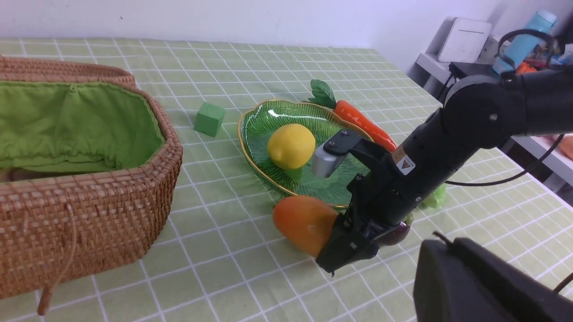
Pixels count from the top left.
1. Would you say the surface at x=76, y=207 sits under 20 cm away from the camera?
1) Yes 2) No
2)
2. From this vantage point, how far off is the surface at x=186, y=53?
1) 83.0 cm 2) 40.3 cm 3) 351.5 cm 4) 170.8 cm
1)
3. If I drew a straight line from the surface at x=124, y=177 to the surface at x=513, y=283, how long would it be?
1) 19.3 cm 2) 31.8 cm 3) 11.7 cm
2)
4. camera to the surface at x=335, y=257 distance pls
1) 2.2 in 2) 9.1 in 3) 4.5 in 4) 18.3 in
4)
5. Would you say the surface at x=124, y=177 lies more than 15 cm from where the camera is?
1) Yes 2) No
1)
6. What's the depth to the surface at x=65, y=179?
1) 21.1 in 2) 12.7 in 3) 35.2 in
2)
